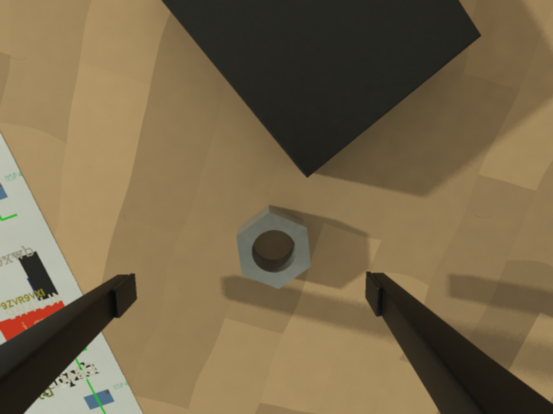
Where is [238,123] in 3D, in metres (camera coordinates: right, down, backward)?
(-0.018, -0.039, -0.164)

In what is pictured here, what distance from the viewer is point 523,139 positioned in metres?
0.169

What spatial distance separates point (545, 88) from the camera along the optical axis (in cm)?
16.5

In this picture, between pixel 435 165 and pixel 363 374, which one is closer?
pixel 435 165

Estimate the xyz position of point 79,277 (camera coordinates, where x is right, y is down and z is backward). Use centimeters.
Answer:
(-9.9, 3.5, -17.7)

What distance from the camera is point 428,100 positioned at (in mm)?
164

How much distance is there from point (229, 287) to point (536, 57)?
0.600 ft

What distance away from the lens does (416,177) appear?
172 mm

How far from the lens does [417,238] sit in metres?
0.178

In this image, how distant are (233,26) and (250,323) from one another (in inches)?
5.48

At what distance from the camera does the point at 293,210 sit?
173 millimetres

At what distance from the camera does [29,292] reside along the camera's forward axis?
0.178 metres

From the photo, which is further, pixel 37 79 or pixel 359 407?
pixel 359 407

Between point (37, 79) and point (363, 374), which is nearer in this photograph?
point (37, 79)

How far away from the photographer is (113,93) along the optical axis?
0.525 feet

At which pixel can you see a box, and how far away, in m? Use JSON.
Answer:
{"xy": [325, 61], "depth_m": 0.129}

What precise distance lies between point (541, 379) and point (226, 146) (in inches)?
8.48

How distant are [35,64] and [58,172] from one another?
49 mm

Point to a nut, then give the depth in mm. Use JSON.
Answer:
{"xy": [276, 267], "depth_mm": 168}
